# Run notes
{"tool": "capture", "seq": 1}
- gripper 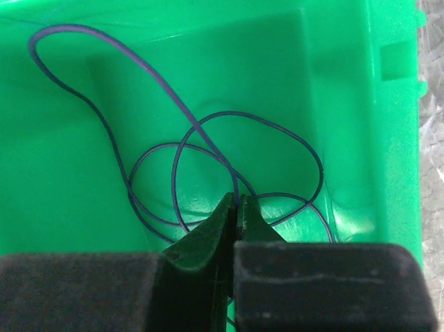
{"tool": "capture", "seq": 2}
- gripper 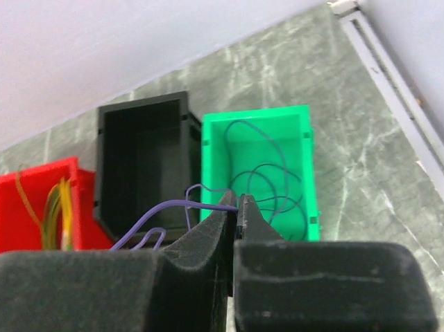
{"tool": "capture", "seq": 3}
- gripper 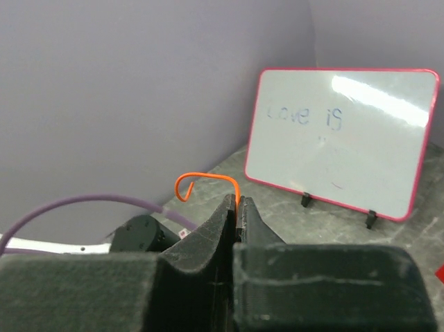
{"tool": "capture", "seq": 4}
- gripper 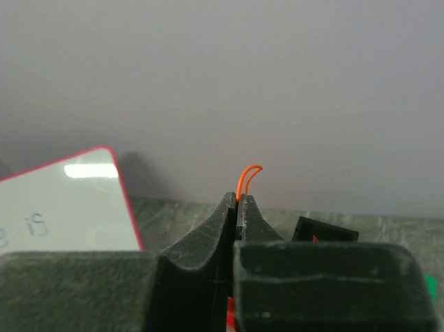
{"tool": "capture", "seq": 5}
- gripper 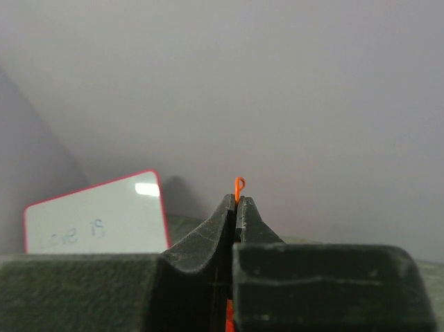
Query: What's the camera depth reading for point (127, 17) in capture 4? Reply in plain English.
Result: That's 46.9 cm.
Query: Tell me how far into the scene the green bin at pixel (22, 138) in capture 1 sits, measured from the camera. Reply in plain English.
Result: Looks like 10.0 cm.
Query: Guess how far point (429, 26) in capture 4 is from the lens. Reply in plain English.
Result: 36.6 cm from the camera.
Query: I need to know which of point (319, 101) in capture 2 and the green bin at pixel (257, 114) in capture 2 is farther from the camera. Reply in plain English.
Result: That would be point (319, 101) in capture 2.
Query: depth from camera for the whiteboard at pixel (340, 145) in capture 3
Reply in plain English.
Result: I'd estimate 64.1 cm.
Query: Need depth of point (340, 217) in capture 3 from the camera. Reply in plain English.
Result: About 65.6 cm from the camera.
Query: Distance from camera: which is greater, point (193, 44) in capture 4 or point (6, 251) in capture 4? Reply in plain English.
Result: I think point (6, 251) in capture 4.
